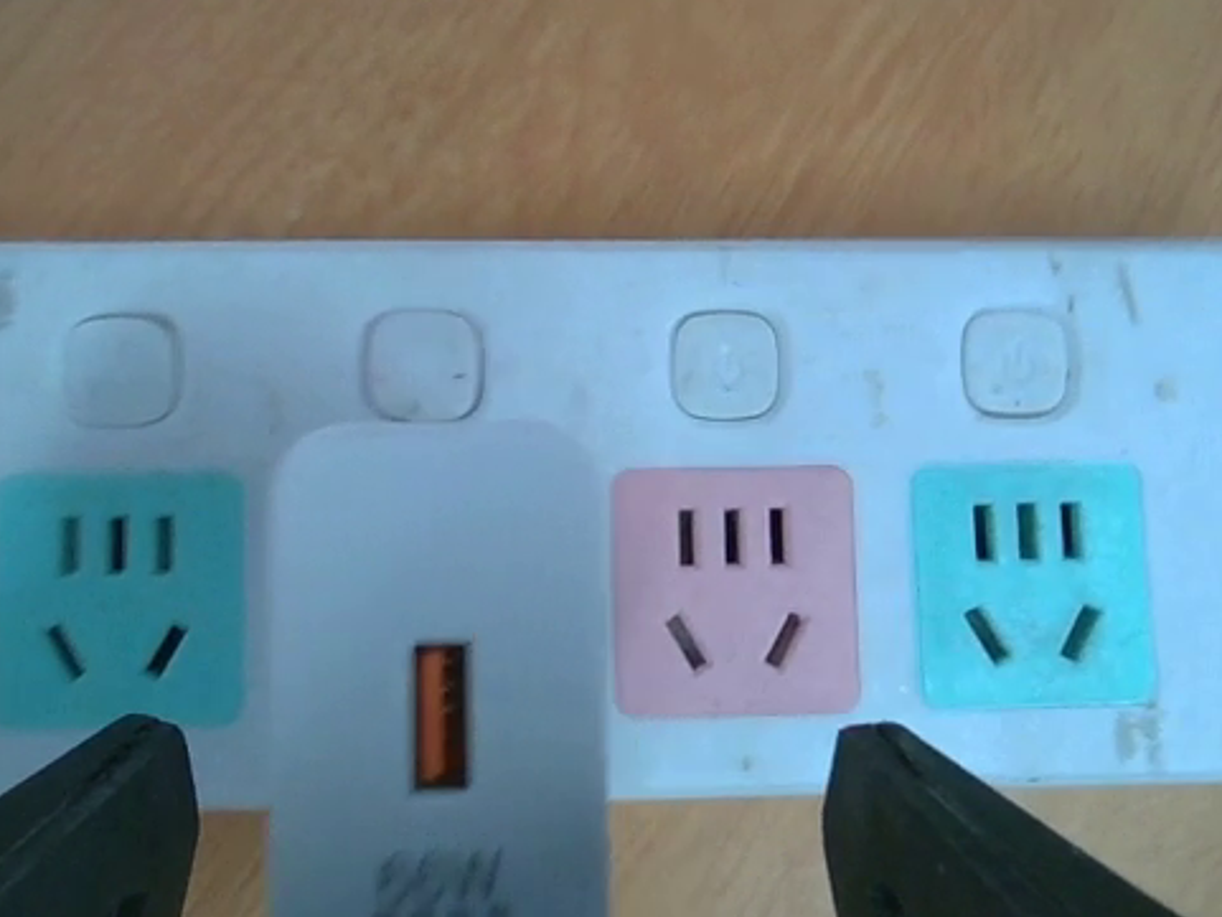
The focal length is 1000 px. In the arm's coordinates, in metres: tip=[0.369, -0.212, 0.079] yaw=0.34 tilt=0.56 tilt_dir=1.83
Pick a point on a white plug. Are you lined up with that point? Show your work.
White plug: at (438, 709)
Spot straight below the gripper: (511, 773)
Error right in the picture ≈ -0.007 m
Error up in the picture ≈ 0.008 m
Picture right, in the arm's axes = (cos(yaw), sin(yaw)) = (cos(0.34), sin(0.34)) = (0.943, 0.333)
Picture up, in the arm's axes = (-sin(yaw), cos(yaw)) = (-0.333, 0.943)
Move = error right * picture right + error up * picture up = -0.007 * (0.943, 0.333) + 0.008 * (-0.333, 0.943) = (-0.009, 0.005) m
Goal = tip + move = (0.369, -0.212) + (-0.009, 0.005) = (0.360, -0.207) m
Length of the move = sqrt((-0.009)^2 + 0.005^2) = 0.010 m
Lined up (within 0.02 m)? 0.010 < 0.02, so yes
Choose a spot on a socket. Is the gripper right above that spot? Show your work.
Socket: at (1124, 328)
Spot straight below the gripper: (511, 773)
Error right in the picture ≈ 0.088 m
Error up in the picture ≈ 0.052 m
Picture right, in the arm's axes = (cos(yaw), sin(yaw)) = (cos(0.34), sin(0.34)) = (0.943, 0.333)
Picture up, in the arm's axes = (-sin(yaw), cos(yaw)) = (-0.333, 0.943)
Move = error right * picture right + error up * picture up = 0.088 * (0.943, 0.333) + 0.052 * (-0.333, 0.943) = (0.066, 0.078) m
Goal = tip + move = (0.369, -0.212) + (0.066, 0.078) = (0.435, -0.134) m
Length of the move = sqrt(0.066^2 + 0.078^2) = 0.102 m
Lined up (within 0.02 m)? 0.102 >= 0.02, so no
